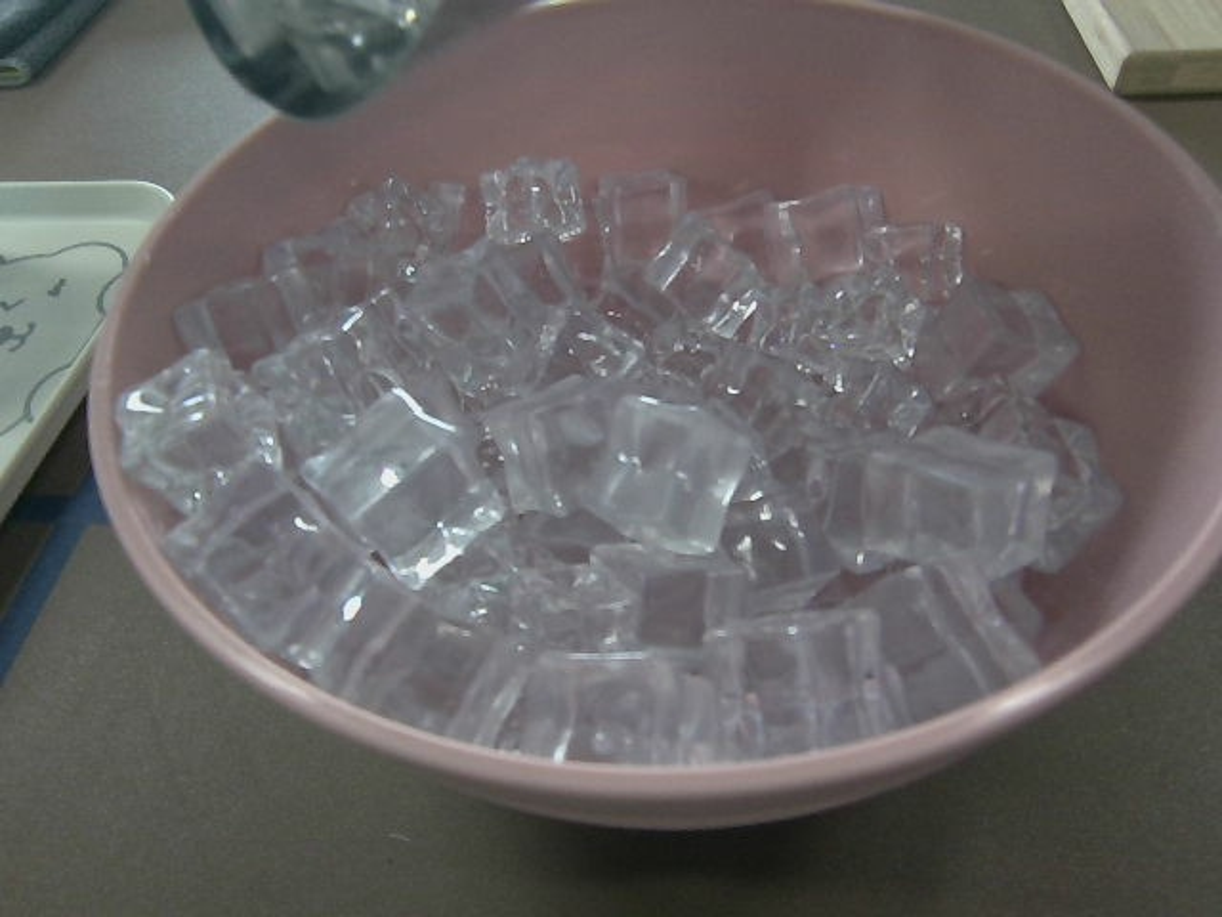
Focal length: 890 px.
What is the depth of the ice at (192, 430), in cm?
14.1
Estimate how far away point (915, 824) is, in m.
0.19
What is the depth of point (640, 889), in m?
0.18
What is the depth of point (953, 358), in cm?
19.8
